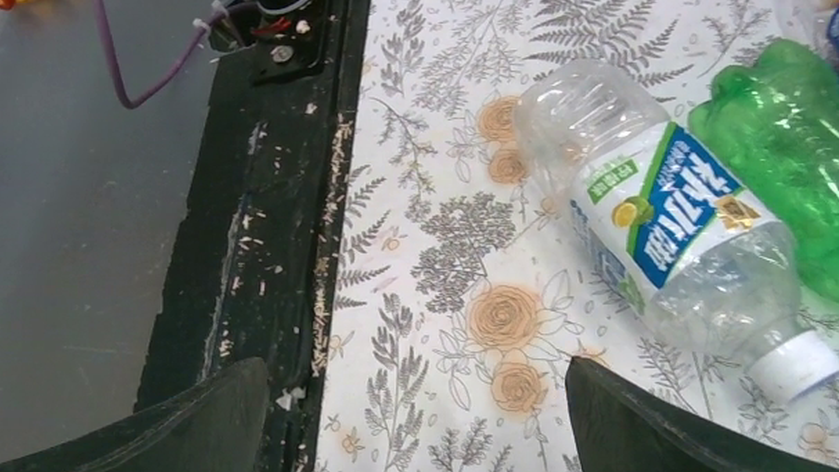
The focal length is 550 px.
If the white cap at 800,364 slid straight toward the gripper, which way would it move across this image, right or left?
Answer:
Left
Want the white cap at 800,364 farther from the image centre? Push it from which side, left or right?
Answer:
Left
